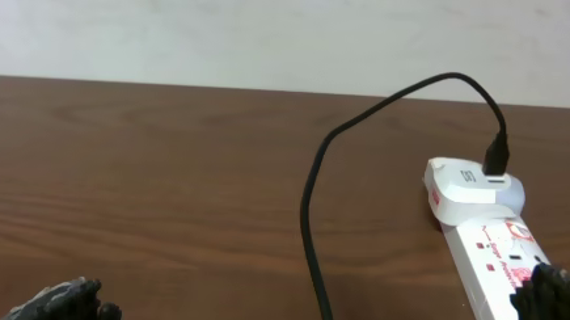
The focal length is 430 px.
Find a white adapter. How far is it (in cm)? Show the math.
Position in the image: (476, 201)
Endpoints: (458, 271), (533, 241)
Size in the image = √((533 − 458)² + (271 − 241)²) = 81 px
Real size ≈ 6.2 cm
Distance = focal length × real size ÷ size in the image = 430 × 6.2 ÷ 81 = 32.9 cm
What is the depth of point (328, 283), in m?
0.314
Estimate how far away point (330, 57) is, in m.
0.587
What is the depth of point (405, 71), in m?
0.594
